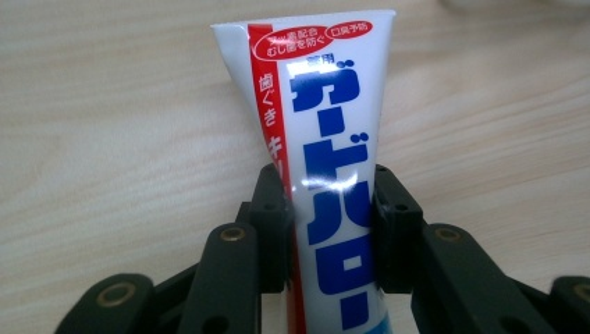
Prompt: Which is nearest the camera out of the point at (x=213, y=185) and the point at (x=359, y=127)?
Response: The nearer to the camera, of the point at (x=213, y=185) and the point at (x=359, y=127), is the point at (x=359, y=127).

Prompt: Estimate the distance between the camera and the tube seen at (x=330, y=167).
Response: By my estimate, the tube seen at (x=330, y=167) is 0.083 m from the camera.

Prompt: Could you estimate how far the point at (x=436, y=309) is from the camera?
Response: The point at (x=436, y=309) lies at roughly 0.066 m from the camera.

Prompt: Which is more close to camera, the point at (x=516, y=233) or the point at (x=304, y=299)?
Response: Of the two, the point at (x=516, y=233) and the point at (x=304, y=299), the one nearest the camera is the point at (x=304, y=299).

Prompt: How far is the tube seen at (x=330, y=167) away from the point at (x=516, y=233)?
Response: Measured point to point, the tube seen at (x=330, y=167) and the point at (x=516, y=233) are 0.114 m apart.

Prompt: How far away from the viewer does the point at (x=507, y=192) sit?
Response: The point at (x=507, y=192) has a depth from the camera of 0.141 m.

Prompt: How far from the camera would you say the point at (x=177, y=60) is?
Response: The distance between the lens and the point at (x=177, y=60) is 0.134 m.

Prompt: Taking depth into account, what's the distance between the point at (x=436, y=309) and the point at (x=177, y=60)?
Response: The distance of the point at (x=436, y=309) from the point at (x=177, y=60) is about 0.134 m.

